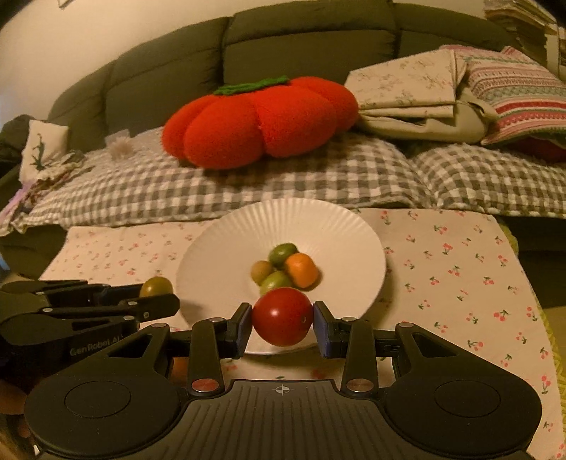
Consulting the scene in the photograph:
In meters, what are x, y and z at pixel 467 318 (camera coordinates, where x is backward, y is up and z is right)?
(-0.204, -0.071, 0.177)

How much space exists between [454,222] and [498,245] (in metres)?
0.07

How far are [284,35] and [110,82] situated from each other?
776mm

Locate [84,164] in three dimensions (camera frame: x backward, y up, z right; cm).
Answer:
(-75.1, 30.5, -74.9)

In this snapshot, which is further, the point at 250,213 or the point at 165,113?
the point at 165,113

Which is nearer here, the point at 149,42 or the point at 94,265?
the point at 94,265

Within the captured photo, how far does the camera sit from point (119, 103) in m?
0.82

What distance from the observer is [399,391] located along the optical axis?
52 mm

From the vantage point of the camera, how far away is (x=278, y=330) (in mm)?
125

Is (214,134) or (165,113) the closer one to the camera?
(214,134)

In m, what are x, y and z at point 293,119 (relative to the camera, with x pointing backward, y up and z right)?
(-0.332, 0.172, 0.012)

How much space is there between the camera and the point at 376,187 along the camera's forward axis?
337mm

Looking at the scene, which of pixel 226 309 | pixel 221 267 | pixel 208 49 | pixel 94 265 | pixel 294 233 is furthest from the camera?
pixel 208 49

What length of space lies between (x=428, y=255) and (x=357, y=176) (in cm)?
15.2

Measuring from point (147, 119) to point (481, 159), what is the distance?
1027 millimetres

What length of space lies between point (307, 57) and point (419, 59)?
0.35 m

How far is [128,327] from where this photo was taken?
0.12 metres

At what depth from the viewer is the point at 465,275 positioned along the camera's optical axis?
23.9 cm

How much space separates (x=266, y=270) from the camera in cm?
26.4

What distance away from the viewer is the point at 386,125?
442 mm

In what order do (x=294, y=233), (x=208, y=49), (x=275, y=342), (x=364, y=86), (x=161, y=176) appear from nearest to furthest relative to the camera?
(x=275, y=342) → (x=294, y=233) → (x=161, y=176) → (x=364, y=86) → (x=208, y=49)

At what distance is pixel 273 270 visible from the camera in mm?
268

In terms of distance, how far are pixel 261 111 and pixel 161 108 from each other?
2.240 feet
